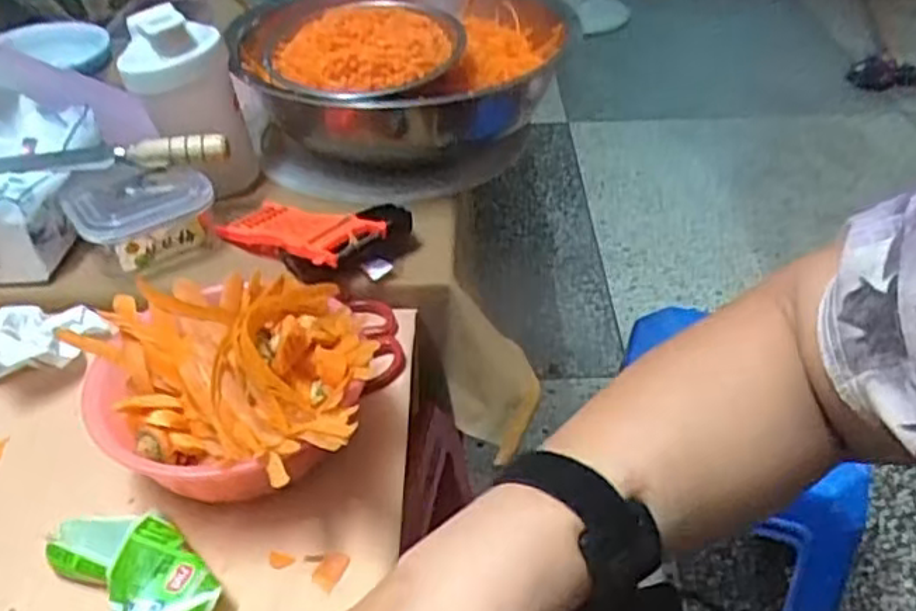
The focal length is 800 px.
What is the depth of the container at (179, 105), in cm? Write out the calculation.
Edge pixels: (152, 6), (228, 197)
Actual size ~ 18.0 cm
Size in the image = sqrt((228 - 152)**2 + (197 - 6)**2) = 206 px
Distance = focal length * actual size / size in the image = 800 * 18.0 / 206 = 69.9 cm
